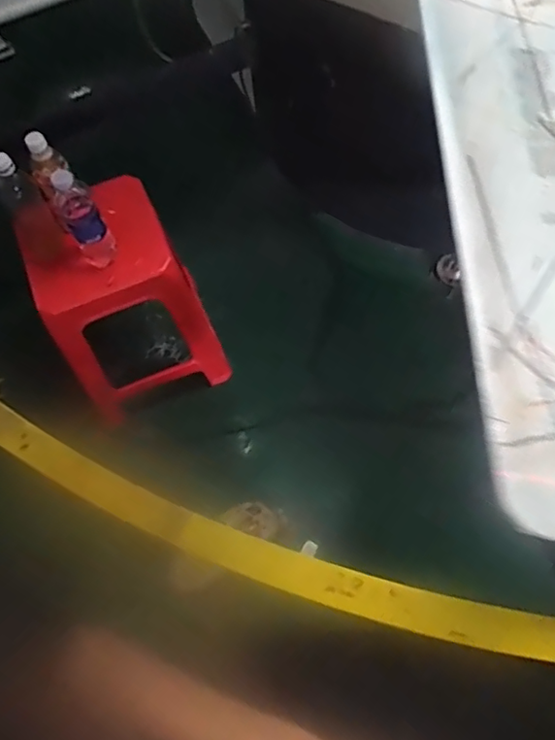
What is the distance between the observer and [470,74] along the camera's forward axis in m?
0.669

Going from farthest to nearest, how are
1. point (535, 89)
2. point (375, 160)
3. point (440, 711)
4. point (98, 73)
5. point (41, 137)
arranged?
point (375, 160) → point (98, 73) → point (440, 711) → point (41, 137) → point (535, 89)

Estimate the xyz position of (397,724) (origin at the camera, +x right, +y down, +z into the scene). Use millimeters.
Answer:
(228, 673, 1105)

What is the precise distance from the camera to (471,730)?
3.542ft

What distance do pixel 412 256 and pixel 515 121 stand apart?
0.946 m

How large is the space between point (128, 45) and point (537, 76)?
94.0 centimetres

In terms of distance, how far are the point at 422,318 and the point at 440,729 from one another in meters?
0.961

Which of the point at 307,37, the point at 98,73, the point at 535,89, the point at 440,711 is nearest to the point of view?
the point at 535,89

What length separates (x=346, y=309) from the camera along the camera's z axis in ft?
5.176

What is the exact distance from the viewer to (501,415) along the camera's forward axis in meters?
0.501

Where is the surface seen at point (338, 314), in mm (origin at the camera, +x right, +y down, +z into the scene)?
(164, -151, 1576)

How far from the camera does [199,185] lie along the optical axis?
1757mm

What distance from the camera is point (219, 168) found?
5.765 ft

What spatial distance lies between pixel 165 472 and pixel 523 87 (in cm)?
116.8

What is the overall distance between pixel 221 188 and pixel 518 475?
1.516 metres

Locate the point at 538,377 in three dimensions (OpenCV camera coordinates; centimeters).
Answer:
(23.5, 0.7, 52.2)

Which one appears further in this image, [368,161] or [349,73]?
[368,161]

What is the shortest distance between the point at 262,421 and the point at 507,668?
2.561ft

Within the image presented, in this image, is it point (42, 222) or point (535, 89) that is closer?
point (535, 89)

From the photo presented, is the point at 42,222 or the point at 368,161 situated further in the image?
the point at 368,161

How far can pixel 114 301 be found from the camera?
1107 mm

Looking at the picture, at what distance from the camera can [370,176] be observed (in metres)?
1.846

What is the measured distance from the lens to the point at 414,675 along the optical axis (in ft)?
3.678
